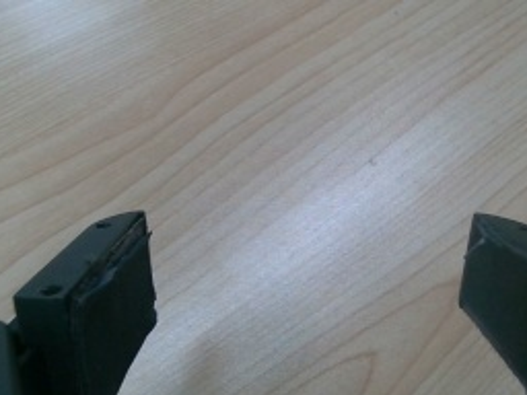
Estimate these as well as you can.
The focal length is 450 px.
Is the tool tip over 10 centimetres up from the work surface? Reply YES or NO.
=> NO
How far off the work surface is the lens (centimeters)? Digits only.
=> 14.2
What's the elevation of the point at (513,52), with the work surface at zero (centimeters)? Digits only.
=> 0.0
